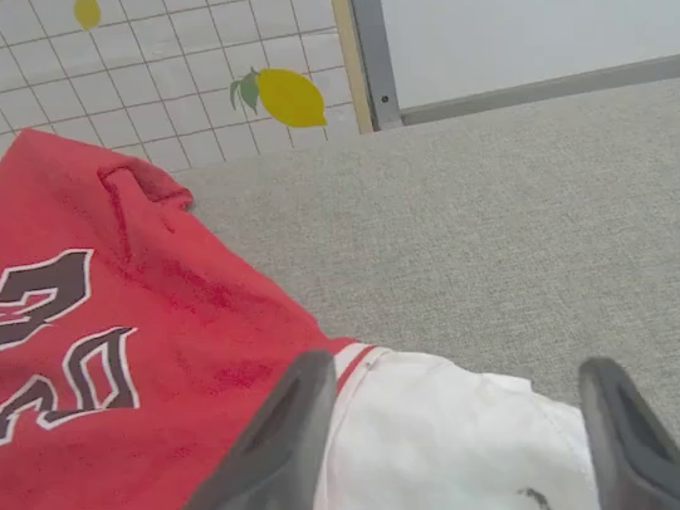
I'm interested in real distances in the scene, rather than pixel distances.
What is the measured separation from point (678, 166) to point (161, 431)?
259 millimetres

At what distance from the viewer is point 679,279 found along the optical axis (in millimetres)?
225

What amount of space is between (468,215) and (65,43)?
2.080 ft

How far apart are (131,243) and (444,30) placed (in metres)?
0.77

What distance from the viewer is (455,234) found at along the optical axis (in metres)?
0.28

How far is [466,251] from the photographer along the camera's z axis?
26.3 cm

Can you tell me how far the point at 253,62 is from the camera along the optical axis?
775 millimetres

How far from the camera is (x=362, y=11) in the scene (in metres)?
0.88

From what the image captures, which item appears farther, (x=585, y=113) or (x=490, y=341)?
(x=585, y=113)

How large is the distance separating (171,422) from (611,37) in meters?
0.97

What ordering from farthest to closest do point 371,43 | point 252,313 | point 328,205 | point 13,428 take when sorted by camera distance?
point 371,43 → point 328,205 → point 252,313 → point 13,428

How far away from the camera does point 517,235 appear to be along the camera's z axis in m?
0.27

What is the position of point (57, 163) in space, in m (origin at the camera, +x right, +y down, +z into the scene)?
(-0.129, -0.041, 0.309)

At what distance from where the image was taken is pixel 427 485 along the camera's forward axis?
159 millimetres

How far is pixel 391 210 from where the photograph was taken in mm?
302

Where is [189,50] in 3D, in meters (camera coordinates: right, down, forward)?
(-0.171, -0.233, 0.768)

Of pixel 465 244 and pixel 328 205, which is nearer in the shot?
pixel 465 244

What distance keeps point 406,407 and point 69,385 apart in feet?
0.39

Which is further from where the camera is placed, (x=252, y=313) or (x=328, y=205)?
(x=328, y=205)

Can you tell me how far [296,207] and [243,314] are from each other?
0.315 feet

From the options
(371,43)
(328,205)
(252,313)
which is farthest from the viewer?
(371,43)

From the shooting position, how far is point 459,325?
0.751 feet

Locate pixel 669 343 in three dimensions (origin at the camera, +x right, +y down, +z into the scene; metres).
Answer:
(0.115, 0.031, 0.202)
